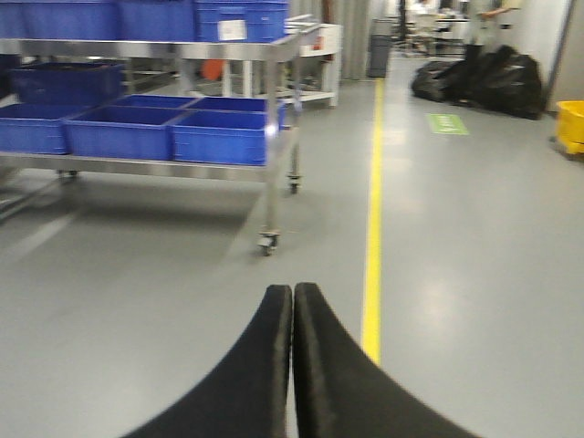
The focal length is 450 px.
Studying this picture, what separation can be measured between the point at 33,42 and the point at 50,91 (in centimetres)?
51.9

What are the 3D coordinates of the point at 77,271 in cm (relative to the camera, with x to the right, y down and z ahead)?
(-90.1, 28.0, 189.9)

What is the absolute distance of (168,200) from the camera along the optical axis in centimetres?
258.8

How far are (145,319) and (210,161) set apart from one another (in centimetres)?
74.1

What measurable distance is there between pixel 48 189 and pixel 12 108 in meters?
0.580

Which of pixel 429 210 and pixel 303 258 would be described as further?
pixel 429 210

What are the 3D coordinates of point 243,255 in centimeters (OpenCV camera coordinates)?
(-22.2, 22.8, 202.9)

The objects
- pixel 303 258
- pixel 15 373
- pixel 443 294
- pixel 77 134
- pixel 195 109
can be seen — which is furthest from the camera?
pixel 195 109

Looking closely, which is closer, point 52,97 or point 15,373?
point 15,373

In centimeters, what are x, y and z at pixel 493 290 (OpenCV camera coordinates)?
(79.2, 34.0, 179.3)

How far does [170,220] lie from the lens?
234.8 centimetres

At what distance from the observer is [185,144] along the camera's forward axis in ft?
6.562

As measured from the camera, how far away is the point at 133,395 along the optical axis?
129.3 cm

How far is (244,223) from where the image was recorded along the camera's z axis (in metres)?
2.326

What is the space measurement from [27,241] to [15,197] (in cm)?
45.8

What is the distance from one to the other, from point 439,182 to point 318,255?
1387 mm

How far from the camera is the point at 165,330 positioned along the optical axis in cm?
155.7

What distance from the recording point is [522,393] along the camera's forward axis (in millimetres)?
1189

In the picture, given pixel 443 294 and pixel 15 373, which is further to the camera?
pixel 443 294

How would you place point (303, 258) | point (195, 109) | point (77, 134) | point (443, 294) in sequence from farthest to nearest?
point (195, 109), point (77, 134), point (303, 258), point (443, 294)

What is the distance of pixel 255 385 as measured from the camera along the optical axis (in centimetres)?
7.2

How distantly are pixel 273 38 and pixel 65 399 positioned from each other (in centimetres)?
151.5

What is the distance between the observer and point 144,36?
1.906 metres
